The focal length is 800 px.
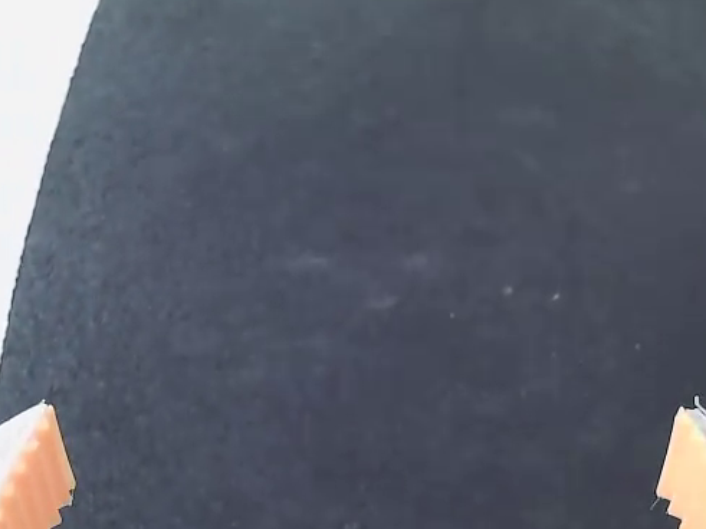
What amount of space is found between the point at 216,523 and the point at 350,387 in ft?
0.323

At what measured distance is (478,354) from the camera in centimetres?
41.2

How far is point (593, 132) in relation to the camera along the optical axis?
1.636 ft

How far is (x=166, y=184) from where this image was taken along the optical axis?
0.477m

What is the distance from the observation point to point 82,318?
1.397ft

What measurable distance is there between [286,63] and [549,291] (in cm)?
24.2

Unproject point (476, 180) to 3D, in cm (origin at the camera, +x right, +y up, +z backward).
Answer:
(7.5, 5.1, -47.6)

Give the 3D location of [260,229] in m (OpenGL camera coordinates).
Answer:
(-0.053, 0.020, -0.457)

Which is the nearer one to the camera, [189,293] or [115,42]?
[189,293]

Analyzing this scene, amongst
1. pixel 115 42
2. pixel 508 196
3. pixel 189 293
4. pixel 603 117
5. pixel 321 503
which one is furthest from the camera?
pixel 115 42

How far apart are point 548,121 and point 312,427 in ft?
0.844

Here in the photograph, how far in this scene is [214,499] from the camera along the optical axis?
36.9cm

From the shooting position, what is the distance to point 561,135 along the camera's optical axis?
497 mm

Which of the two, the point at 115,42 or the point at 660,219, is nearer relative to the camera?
the point at 660,219

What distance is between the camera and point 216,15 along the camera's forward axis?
0.568m

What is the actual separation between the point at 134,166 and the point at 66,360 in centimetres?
13.9

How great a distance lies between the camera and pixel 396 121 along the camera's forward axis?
1.650ft

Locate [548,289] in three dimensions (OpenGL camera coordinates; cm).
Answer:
(10.9, -1.4, -43.3)

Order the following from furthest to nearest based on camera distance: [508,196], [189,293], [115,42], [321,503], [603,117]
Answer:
[115,42]
[603,117]
[508,196]
[189,293]
[321,503]

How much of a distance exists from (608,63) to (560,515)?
0.334 meters

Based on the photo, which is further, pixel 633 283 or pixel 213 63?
pixel 213 63

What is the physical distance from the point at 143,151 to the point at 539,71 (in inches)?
10.87

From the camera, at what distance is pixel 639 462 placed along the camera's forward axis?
0.377 metres
